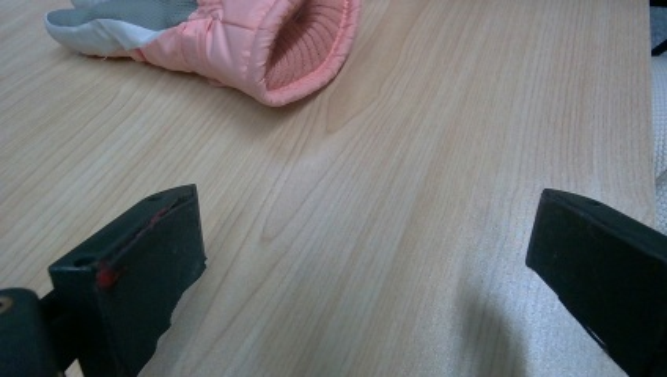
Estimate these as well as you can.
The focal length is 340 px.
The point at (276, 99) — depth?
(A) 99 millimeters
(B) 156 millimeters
(B)
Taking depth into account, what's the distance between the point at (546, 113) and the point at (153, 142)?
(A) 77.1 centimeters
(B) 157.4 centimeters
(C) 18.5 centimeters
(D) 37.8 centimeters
(C)
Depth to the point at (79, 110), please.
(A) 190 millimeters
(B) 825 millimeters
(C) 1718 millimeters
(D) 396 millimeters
(A)
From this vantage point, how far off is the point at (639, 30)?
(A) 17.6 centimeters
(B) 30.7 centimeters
(A)
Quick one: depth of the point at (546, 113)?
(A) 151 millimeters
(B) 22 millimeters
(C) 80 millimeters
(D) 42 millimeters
(A)
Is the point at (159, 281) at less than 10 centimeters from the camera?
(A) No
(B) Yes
(B)
